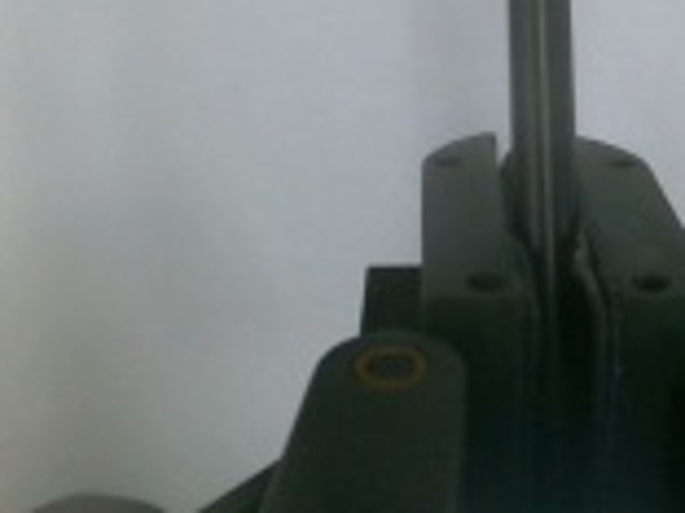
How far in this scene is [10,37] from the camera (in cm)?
16.6

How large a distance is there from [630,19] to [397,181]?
4.4 centimetres

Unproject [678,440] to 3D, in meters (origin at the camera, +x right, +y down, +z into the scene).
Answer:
(0.027, 0.015, 0.076)

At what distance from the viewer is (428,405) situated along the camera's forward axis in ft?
0.220

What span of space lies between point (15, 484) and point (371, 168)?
2.88 inches

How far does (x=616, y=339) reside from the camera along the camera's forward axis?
7.4 centimetres

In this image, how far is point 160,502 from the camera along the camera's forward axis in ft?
0.496

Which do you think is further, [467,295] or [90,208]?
[90,208]

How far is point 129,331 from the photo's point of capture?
6.13 inches

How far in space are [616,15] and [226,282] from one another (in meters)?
0.074

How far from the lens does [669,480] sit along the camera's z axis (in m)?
0.077

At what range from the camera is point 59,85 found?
163 mm

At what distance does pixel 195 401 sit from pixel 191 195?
1.27 inches

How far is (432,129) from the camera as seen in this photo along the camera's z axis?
14.8cm

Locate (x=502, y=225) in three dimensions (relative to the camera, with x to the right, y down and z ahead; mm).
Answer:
(15, -3, 89)

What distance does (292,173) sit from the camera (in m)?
0.153

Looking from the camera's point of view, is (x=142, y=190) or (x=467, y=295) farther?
(x=142, y=190)

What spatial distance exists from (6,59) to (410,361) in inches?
4.72

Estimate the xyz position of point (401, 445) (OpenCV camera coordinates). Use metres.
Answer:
(0.004, 0.012, 0.063)

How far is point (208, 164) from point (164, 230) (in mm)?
13

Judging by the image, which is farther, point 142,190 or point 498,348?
point 142,190
